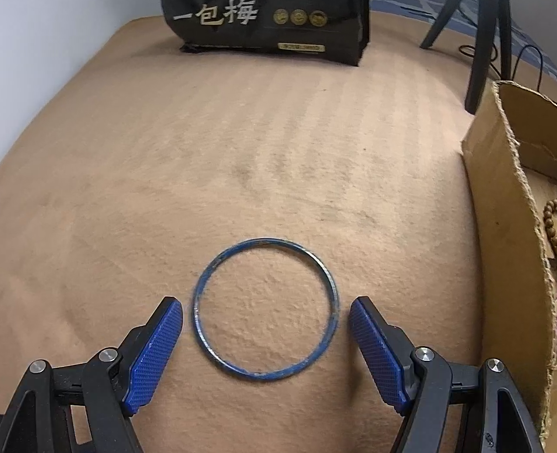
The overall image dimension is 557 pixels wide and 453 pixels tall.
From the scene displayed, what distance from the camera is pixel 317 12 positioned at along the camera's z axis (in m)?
0.18

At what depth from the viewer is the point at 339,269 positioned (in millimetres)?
129

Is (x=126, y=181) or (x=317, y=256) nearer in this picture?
(x=317, y=256)

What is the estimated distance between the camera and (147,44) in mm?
318

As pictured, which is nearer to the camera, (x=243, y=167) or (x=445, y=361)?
(x=445, y=361)

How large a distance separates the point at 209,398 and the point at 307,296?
0.225 ft

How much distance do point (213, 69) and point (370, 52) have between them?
168 millimetres

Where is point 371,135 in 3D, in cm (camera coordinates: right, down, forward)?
(6.4, -6.2, 17.0)

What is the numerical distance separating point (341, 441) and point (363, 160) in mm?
156

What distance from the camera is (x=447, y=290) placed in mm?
116

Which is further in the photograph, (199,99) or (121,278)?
(199,99)

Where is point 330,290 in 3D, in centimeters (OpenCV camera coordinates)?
(2.5, 3.0, 12.4)

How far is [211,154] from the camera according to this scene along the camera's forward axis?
17.6 centimetres

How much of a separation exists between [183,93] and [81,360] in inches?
9.25

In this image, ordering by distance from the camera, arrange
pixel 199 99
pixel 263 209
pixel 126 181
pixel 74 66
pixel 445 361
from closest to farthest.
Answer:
pixel 445 361
pixel 263 209
pixel 126 181
pixel 199 99
pixel 74 66

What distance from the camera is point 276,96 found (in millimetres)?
200

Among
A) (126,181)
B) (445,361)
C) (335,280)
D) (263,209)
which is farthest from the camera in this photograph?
(126,181)

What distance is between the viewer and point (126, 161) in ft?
0.61

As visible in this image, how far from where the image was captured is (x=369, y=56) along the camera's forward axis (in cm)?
22.7

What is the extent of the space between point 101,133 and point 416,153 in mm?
277

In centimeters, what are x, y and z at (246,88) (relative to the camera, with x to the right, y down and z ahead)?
(-2.7, -12.1, 21.1)

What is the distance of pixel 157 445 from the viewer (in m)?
0.09
